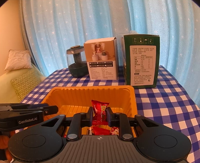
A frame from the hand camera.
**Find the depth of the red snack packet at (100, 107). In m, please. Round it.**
Estimated at 0.14 metres.

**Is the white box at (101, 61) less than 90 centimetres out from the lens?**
Yes

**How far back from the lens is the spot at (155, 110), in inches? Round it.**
Estimated at 10 inches.

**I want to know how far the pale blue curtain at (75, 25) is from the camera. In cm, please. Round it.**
It's about 63 centimetres away.

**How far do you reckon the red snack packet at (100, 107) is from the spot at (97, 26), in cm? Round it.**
Best guess: 68 centimetres.

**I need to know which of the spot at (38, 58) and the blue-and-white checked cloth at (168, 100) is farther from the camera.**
The spot at (38, 58) is further.

